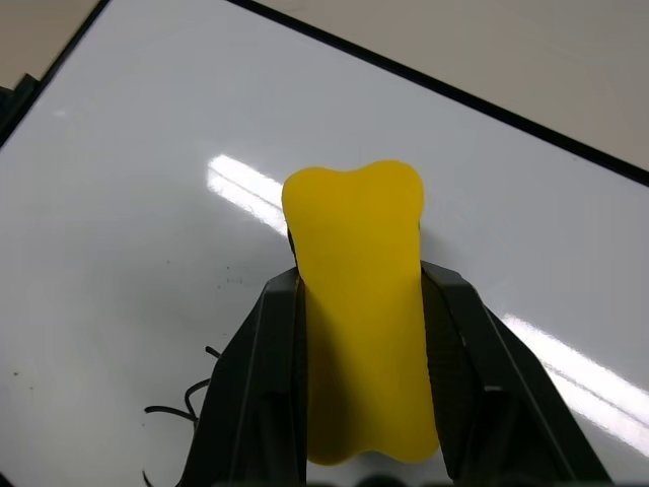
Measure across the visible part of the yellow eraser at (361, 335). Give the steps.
True span ≈ 6.3 cm
Opposite edges: (351, 171), (368, 450)
Apparent span = sqrt((368 - 351)^2 + (450 - 171)^2) = 280 px
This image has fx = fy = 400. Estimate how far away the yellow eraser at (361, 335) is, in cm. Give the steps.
Depth = focal length * true span / apparent span = 400 * 6.3 / 280 = 9.0 cm
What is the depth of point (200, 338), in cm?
13.8
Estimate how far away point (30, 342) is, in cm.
14.7
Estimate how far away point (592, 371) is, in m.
0.121
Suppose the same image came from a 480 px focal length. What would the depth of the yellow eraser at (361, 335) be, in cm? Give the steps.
Depth = focal length * true span / apparent span = 480 * 6.3 / 280 = 10.8 cm
